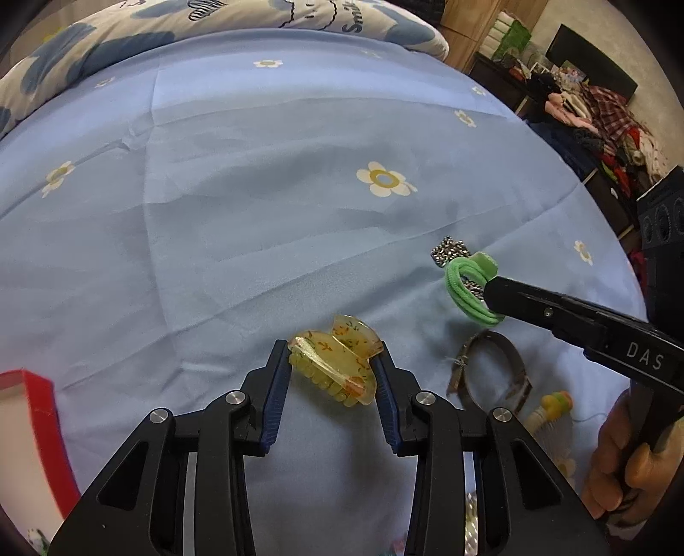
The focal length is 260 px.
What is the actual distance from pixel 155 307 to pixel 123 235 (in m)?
0.062

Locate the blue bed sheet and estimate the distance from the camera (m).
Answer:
(257, 192), 0.170 m

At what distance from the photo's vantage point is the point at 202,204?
15.6 centimetres

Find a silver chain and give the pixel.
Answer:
(449, 249)

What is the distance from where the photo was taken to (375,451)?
11.2cm

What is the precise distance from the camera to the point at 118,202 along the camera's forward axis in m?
0.143

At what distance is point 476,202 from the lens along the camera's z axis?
0.228m

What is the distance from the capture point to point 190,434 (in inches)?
2.46

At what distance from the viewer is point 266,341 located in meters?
0.128

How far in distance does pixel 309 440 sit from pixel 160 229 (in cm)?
15.0

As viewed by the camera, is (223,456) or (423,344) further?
(423,344)

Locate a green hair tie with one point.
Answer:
(464,290)

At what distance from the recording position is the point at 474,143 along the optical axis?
1.001 ft

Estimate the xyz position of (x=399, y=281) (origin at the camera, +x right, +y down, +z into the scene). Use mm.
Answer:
(44, -1, 163)

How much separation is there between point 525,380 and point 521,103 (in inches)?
72.53

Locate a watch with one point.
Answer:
(492,372)

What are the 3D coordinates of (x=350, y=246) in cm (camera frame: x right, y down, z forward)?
(1.3, -2.3, 16.7)

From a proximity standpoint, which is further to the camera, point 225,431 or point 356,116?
point 356,116

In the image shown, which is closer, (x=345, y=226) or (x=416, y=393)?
(x=416, y=393)

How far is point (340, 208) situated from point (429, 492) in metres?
0.170

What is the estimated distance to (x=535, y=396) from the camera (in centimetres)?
13.9
